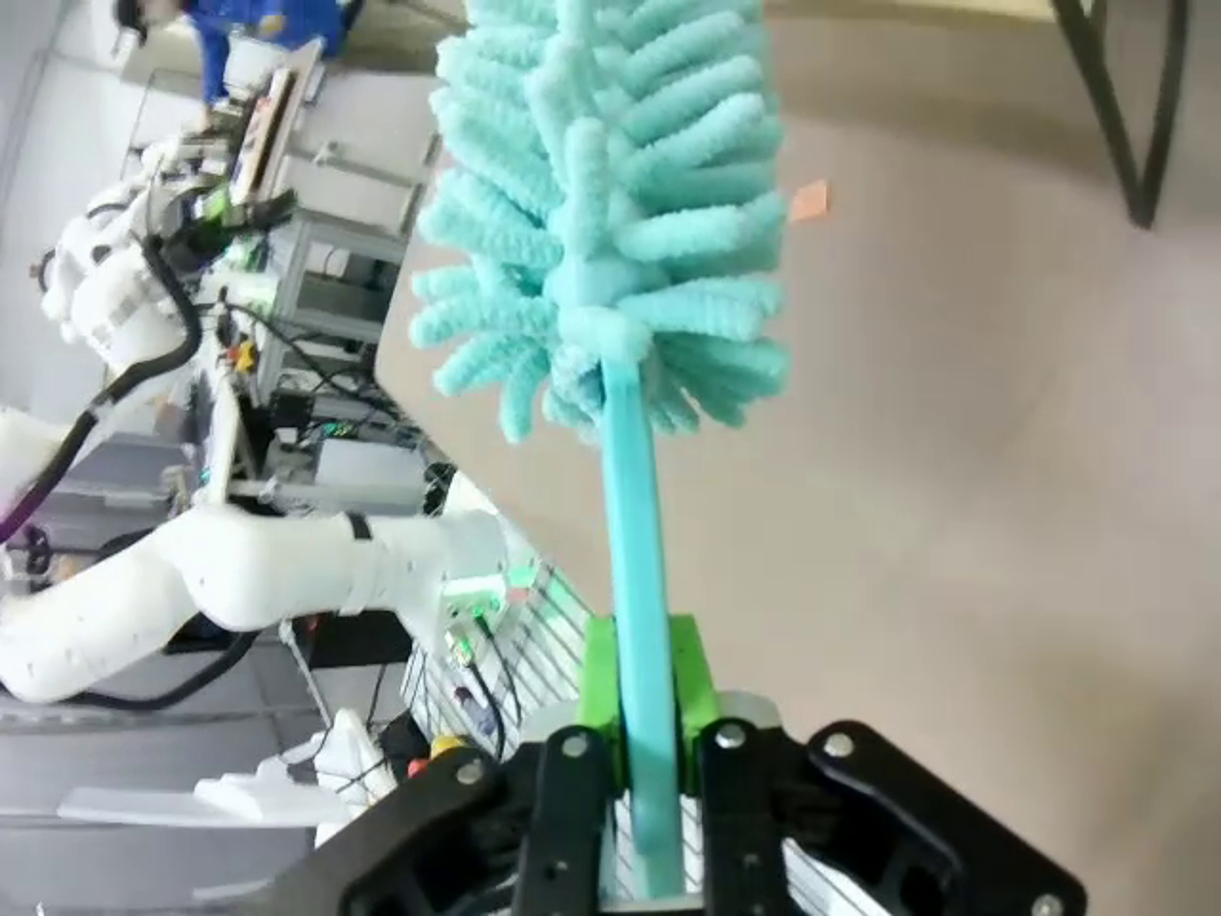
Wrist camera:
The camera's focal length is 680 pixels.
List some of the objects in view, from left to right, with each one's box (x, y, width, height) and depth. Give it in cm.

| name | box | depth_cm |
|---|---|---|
| white wire rack | [404, 567, 479, 349] | 80.3 |
| orange paper piece | [790, 179, 40, 42] | 40.6 |
| black metal stand | [1051, 0, 139, 229] | 24.9 |

